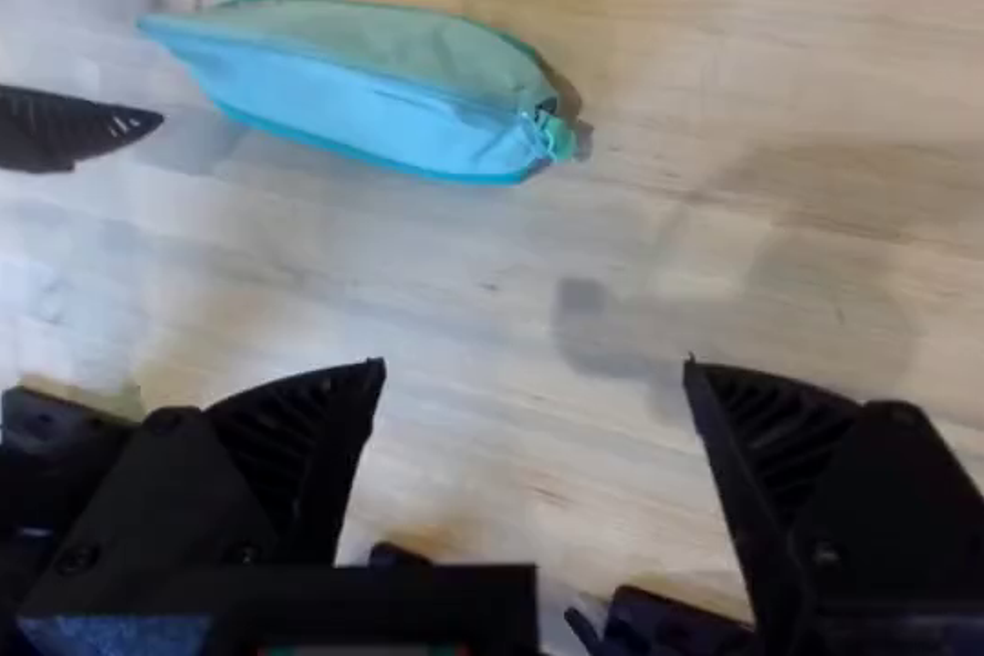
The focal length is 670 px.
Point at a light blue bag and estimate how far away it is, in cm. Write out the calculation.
Pixel: (387, 83)
Edges: (146, 32), (565, 122)
Apparent span = √((565 - 146)² + (122 - 32)²) = 429 px
Physical span ≈ 22.2 cm
Distance from the camera = focal length × physical span / apparent span = 670 × 22.2 / 429 = 34.7 cm
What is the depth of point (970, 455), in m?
0.364
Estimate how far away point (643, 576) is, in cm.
42.6
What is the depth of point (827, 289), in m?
0.369
